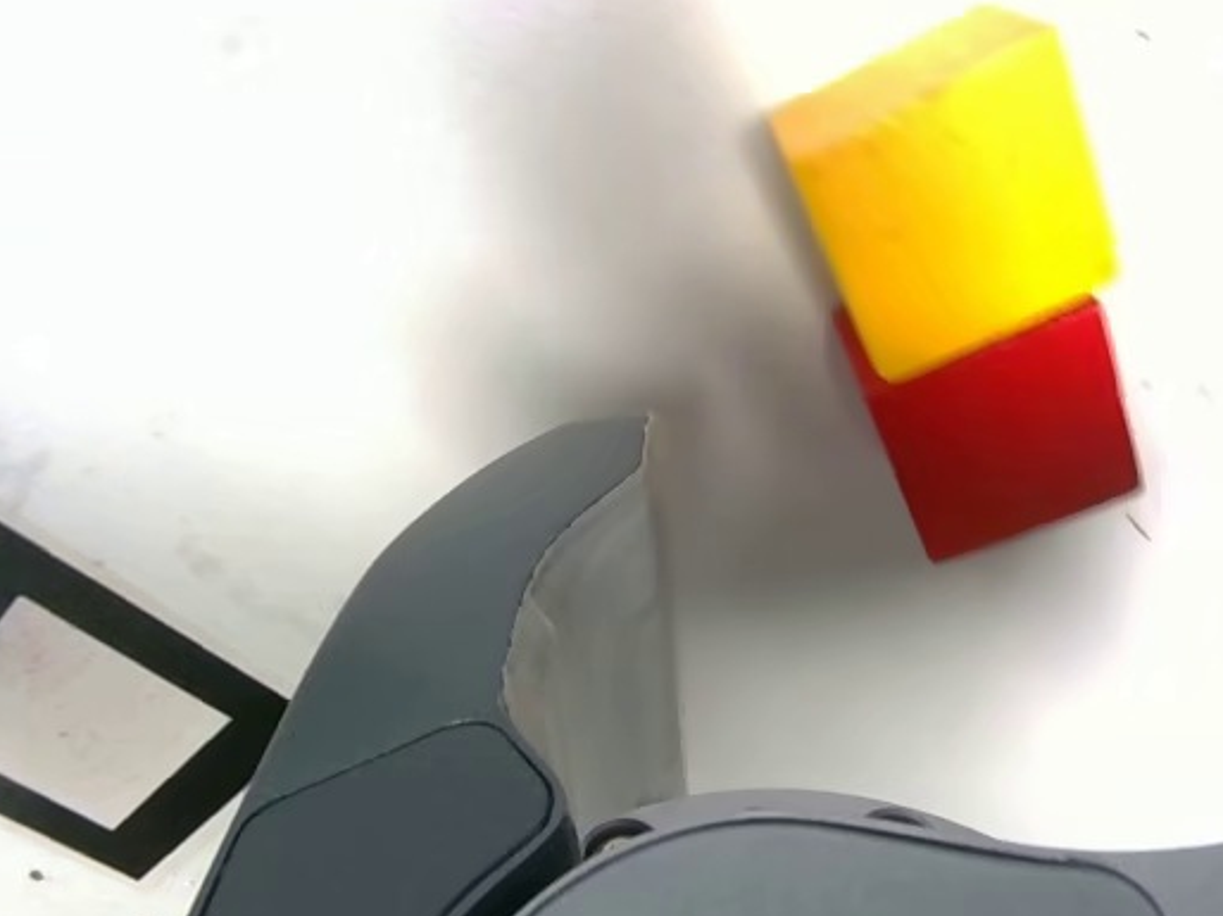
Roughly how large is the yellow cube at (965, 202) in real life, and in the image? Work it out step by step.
Real size ≈ 5.1 cm
Endpoints: (899, 50), (1020, 327)
Apparent size = √((1020 - 899)² + (327 - 50)²) = 302 px
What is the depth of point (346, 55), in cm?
16.4
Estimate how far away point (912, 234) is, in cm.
14.1
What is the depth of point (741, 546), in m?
0.222
